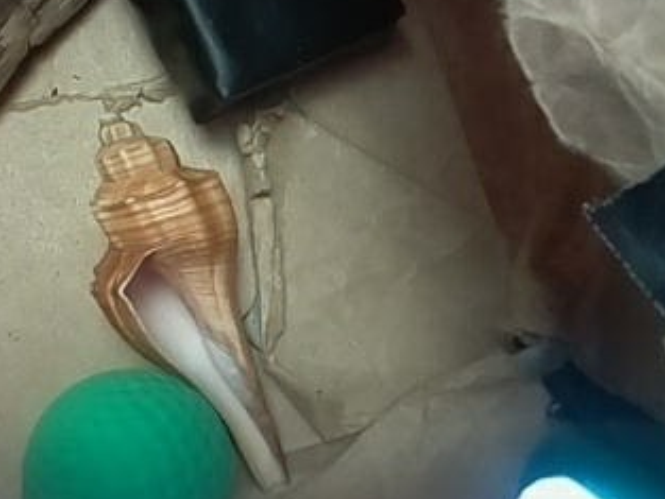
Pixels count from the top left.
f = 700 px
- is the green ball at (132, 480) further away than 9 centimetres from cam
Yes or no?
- Yes.
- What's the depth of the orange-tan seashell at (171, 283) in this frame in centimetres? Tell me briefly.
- I'd estimate 13.2 centimetres.
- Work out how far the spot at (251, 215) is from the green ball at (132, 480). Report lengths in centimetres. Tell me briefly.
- It comes to 6.3 centimetres.
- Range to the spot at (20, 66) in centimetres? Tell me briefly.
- 14.6 centimetres or so.
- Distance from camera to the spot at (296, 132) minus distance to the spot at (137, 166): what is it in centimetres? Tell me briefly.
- By about 2.9 centimetres.
